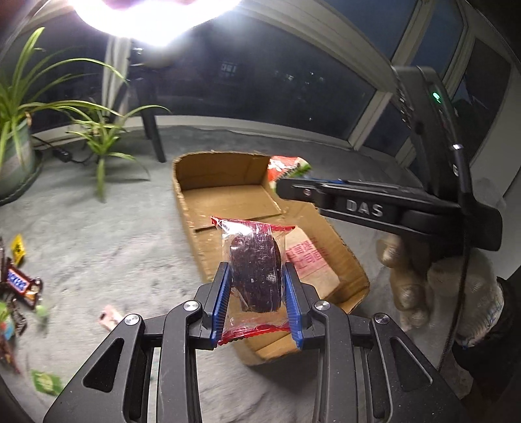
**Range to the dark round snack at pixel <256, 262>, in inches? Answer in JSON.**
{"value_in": 4.3}

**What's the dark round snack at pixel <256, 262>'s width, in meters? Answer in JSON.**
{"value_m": 0.028}

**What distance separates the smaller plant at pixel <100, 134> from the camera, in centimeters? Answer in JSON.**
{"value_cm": 19.4}

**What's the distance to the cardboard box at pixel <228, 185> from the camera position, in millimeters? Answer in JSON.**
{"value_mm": 317}

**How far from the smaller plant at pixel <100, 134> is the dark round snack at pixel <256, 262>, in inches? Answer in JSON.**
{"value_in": 10.4}

